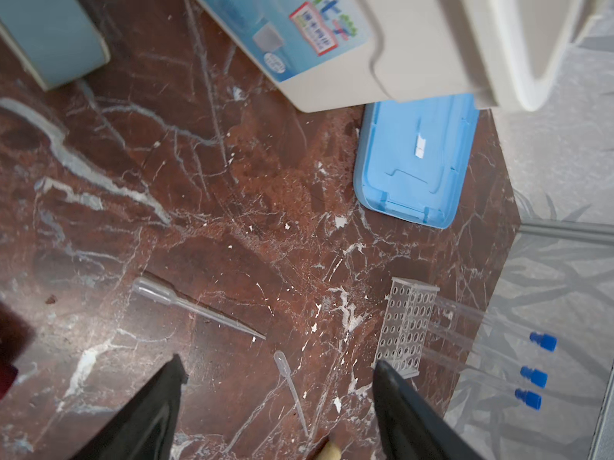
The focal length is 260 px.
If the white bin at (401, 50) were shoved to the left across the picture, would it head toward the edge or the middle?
the middle
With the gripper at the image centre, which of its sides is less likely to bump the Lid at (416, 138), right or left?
left
